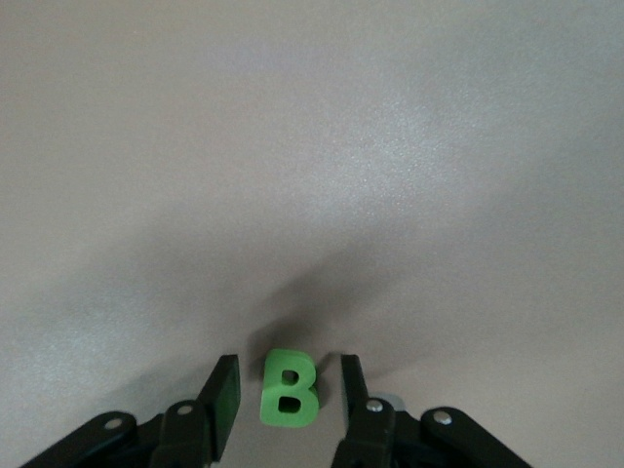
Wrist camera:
please estimate depth for the spot at pixel <551, 143>
Round it.
Answer: 6 inches
Any idea how far the spot at pixel <36, 379> is from the spot at pixel <576, 218>? Round it.
Answer: 10 inches
Next, the distance between the spot at pixel <199, 288> and the spot at pixel <477, 261>. Round it.
Answer: 5 inches
How far is the spot at pixel <477, 261> from me, looking through this camera? Round it.
Answer: 7 inches
So how far away from us is the spot at pixel <345, 334> in this picture? Round it.
Answer: 7 inches
What is the distance between the camera and the spot at pixel <548, 353>? Round it.
Answer: 7 inches
